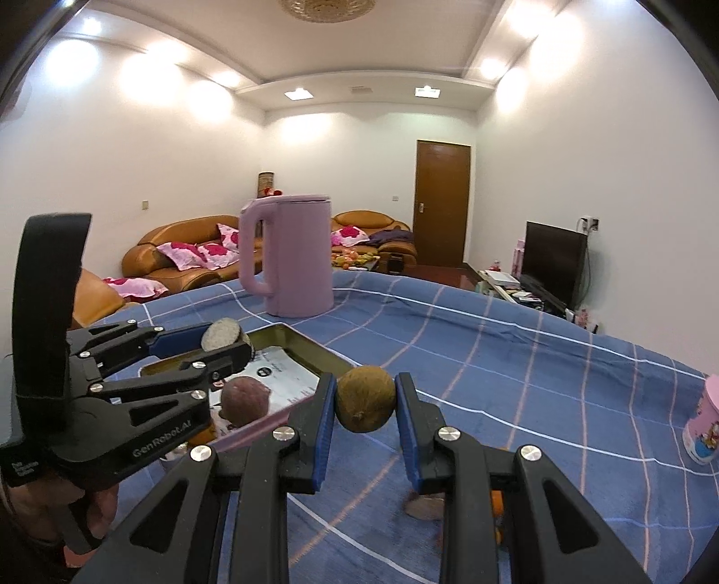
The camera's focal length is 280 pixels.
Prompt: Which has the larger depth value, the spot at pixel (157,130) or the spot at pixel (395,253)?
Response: the spot at pixel (395,253)

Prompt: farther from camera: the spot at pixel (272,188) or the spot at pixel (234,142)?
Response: the spot at pixel (272,188)

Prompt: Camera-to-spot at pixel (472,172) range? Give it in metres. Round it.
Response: 3.8m

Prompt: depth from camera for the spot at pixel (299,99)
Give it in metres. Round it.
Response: 3.4m

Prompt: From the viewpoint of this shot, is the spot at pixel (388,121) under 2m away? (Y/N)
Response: N

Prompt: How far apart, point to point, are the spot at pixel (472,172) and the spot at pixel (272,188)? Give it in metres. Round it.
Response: 3.3m

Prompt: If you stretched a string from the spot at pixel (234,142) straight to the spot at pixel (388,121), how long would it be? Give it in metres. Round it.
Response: 2.4m

